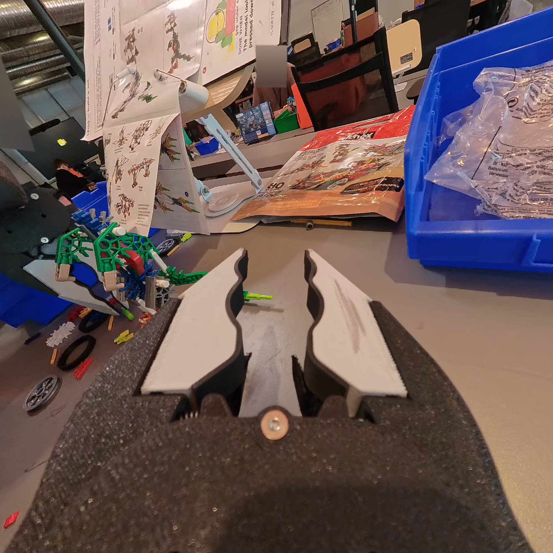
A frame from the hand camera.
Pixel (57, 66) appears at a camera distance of 196 in.
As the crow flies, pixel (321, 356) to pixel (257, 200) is 14 in.
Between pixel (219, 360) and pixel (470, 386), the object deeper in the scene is pixel (470, 386).
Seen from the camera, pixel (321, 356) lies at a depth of 3 in.
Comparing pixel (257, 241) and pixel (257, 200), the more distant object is pixel (257, 200).
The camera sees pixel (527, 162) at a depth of 7 in.
